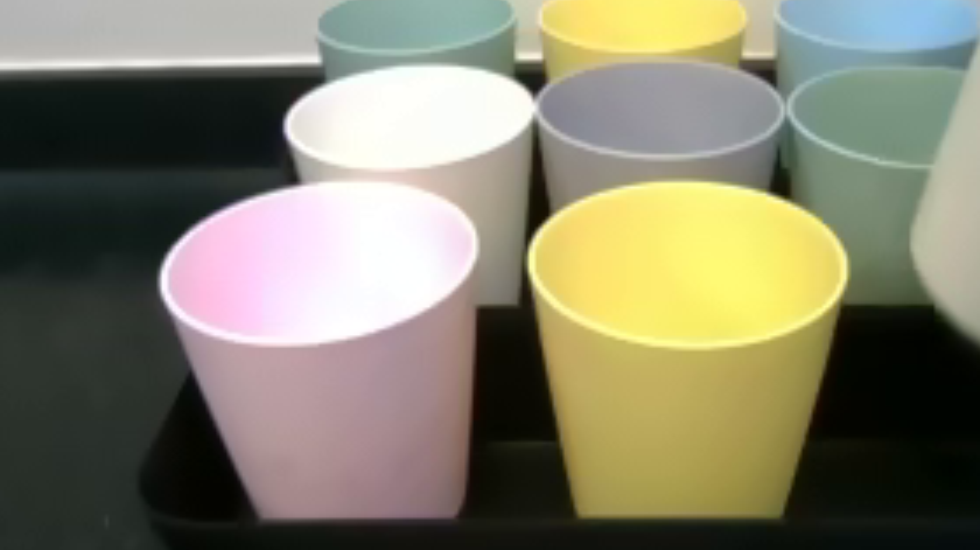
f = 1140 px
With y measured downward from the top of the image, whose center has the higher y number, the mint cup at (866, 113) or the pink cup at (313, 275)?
the pink cup

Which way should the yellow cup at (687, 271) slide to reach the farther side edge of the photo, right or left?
left

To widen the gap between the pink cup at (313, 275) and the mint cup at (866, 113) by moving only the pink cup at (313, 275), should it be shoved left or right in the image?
left

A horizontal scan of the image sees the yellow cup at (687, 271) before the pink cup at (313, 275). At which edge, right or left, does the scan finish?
left

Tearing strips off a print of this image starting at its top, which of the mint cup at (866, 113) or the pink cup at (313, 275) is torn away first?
the mint cup

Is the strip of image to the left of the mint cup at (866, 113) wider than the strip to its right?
yes

